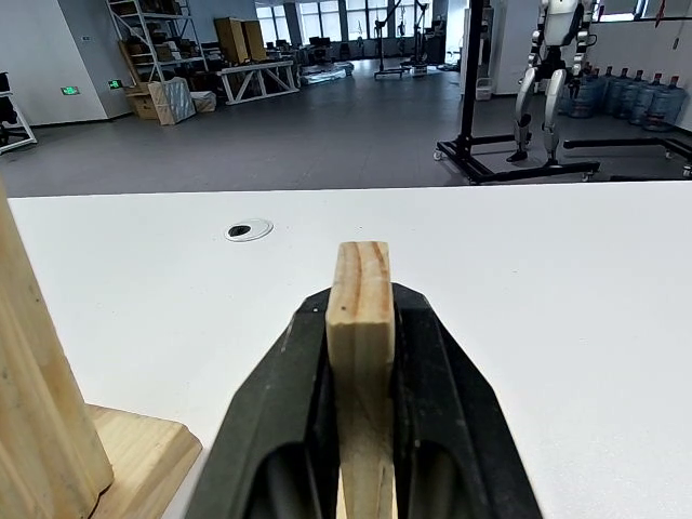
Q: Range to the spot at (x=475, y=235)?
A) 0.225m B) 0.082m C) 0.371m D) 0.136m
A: C
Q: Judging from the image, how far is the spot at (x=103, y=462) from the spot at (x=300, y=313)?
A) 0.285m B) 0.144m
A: B
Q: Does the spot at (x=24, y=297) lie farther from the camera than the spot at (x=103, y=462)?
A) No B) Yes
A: A
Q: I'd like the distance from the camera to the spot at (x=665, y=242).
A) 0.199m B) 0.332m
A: B
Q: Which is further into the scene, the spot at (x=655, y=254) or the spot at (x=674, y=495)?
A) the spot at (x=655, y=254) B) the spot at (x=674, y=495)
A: A
